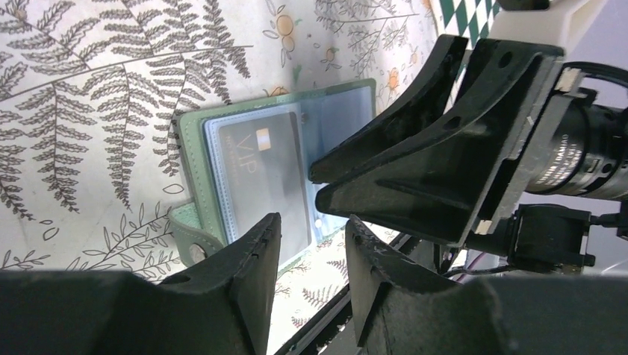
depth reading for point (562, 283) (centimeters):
3
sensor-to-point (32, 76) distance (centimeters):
10
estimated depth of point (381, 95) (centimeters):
27
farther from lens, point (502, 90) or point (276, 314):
point (276, 314)
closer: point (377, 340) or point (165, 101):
point (377, 340)
